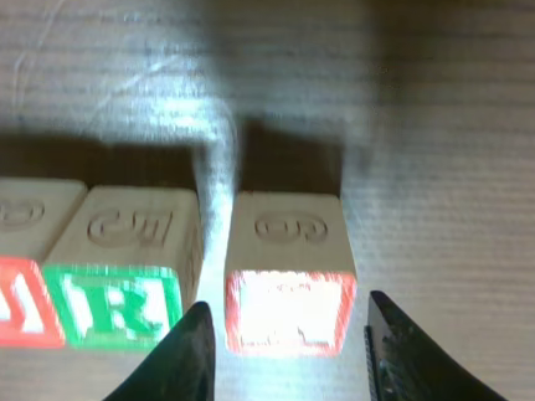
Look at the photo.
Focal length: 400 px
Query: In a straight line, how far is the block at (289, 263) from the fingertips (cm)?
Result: 1.7 centimeters.
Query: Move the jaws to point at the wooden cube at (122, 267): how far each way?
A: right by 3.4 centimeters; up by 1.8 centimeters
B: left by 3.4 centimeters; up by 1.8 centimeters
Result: B
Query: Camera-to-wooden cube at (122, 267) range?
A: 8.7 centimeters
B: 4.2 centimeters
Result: A
